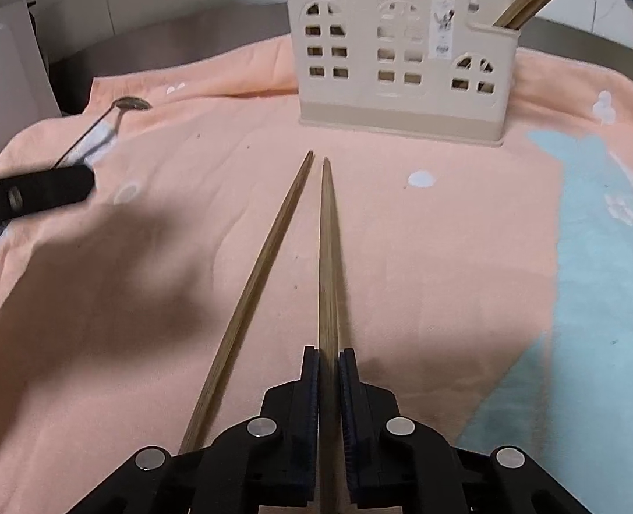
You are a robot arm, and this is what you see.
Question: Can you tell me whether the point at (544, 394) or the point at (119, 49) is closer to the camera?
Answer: point at (544, 394)

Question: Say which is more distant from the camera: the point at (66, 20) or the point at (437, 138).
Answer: point at (66, 20)

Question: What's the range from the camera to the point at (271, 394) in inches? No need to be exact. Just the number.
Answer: 4

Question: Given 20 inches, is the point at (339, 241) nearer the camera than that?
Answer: yes

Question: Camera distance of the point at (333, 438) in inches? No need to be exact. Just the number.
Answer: 4

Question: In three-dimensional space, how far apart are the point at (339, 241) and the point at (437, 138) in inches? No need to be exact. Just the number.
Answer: 6

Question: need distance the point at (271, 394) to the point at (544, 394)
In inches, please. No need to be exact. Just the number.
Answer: 5

